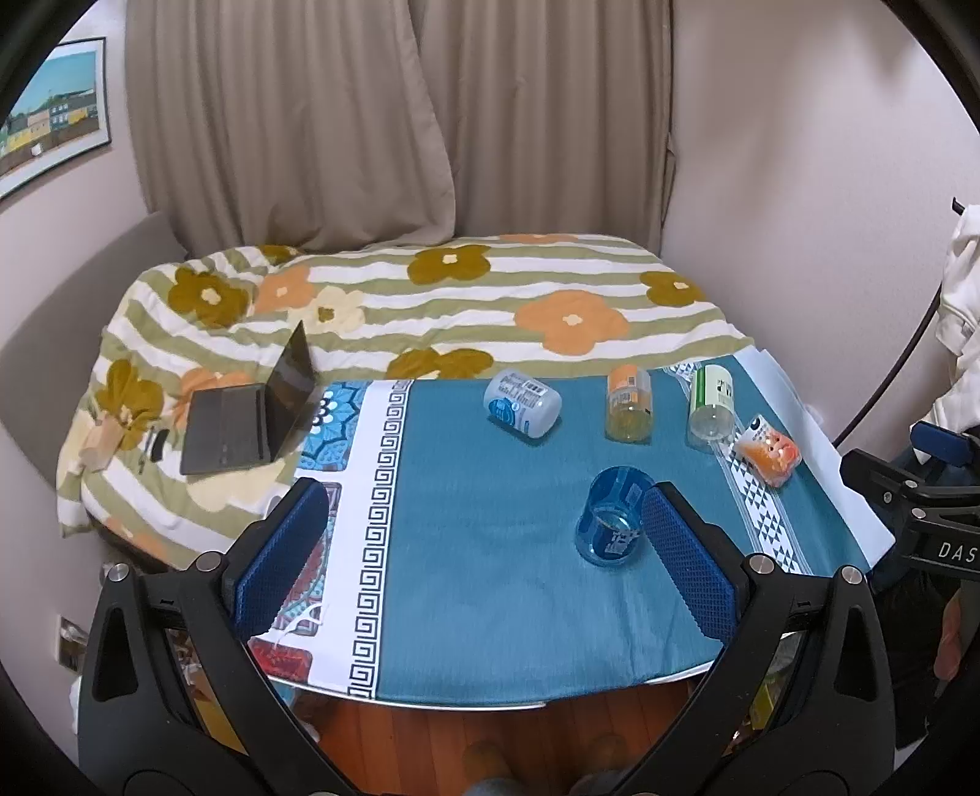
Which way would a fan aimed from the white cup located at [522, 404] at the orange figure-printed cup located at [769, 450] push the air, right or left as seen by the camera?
right
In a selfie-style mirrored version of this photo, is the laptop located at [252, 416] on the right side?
yes
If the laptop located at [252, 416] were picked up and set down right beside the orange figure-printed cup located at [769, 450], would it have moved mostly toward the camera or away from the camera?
toward the camera
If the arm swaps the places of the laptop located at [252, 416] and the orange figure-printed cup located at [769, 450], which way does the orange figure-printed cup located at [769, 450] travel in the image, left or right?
left
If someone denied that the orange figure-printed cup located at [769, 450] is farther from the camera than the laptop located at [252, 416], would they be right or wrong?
right
